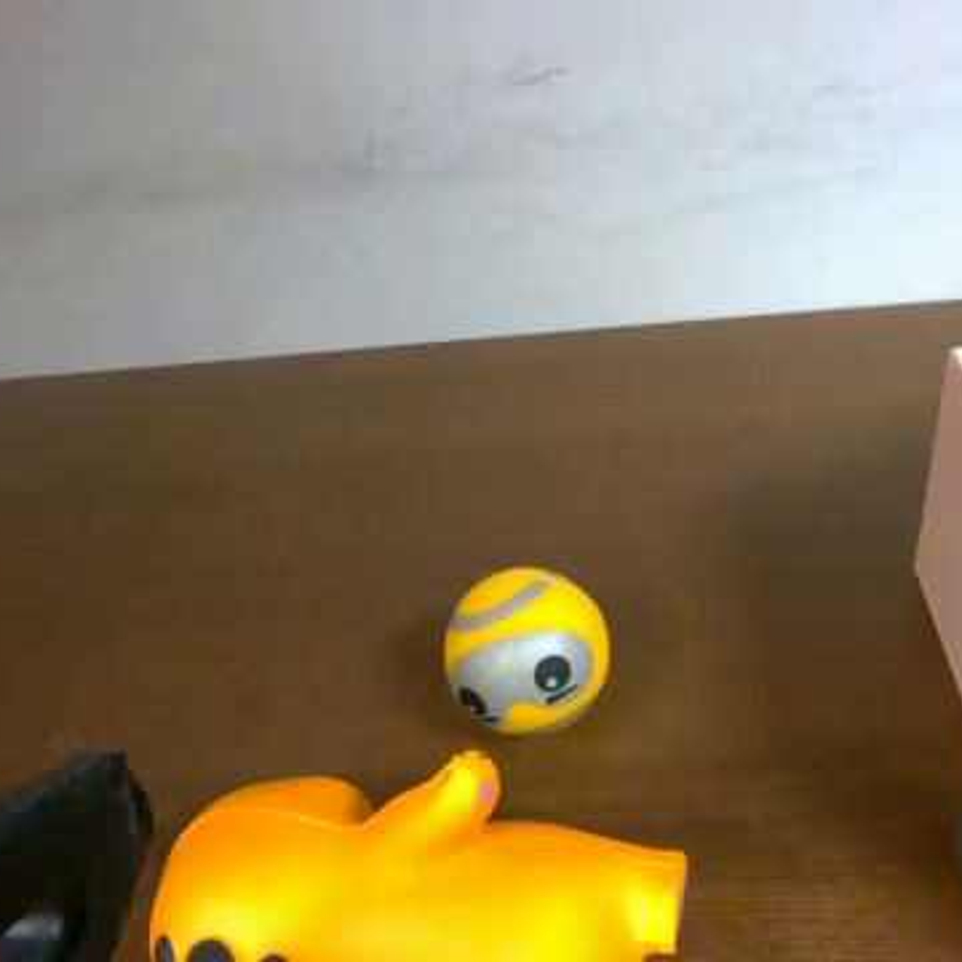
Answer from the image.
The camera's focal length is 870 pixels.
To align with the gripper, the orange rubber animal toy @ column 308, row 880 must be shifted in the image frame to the right.
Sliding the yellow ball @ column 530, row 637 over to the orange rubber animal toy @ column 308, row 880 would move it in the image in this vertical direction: down.
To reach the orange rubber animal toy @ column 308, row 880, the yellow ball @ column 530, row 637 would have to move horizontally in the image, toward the left.
